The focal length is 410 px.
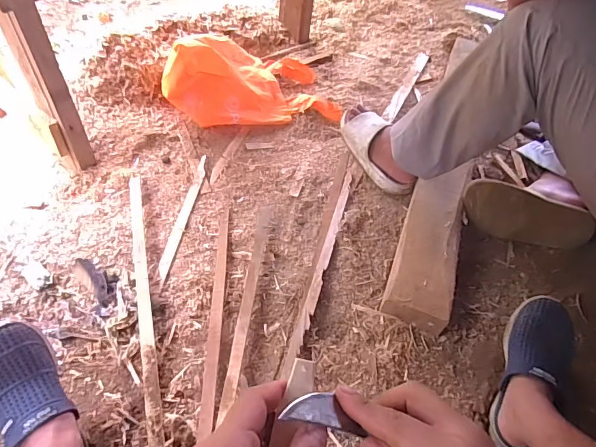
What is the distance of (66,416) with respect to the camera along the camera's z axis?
57.7 cm

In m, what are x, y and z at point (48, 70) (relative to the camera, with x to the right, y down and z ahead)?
(-0.508, -0.312, 0.840)

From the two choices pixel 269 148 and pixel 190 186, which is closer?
pixel 190 186

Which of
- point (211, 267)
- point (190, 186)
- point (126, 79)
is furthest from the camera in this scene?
point (126, 79)

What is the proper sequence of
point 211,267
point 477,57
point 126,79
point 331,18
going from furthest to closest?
point 331,18 → point 126,79 → point 211,267 → point 477,57

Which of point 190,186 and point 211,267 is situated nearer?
point 211,267

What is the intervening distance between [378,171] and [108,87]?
0.751 metres

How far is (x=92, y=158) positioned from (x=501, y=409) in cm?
102.7

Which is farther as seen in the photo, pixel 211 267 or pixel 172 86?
pixel 172 86

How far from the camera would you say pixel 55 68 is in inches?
33.52

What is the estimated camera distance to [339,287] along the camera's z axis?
856 mm

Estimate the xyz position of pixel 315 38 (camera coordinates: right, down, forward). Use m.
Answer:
(0.064, -0.678, 1.511)

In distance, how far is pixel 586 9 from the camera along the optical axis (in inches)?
22.89

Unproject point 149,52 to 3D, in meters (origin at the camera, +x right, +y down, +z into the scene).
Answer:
(-0.423, -0.487, 1.176)

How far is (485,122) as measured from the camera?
0.742 m

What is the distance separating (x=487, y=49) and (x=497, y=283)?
484 millimetres

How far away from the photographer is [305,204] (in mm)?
999

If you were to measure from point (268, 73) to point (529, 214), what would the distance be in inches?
32.74

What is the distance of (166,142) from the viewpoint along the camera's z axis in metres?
1.096

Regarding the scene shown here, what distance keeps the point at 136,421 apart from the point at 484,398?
1.942 ft

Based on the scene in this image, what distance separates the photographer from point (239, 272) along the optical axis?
871 millimetres

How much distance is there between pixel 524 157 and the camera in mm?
1123

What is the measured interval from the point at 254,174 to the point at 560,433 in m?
0.805
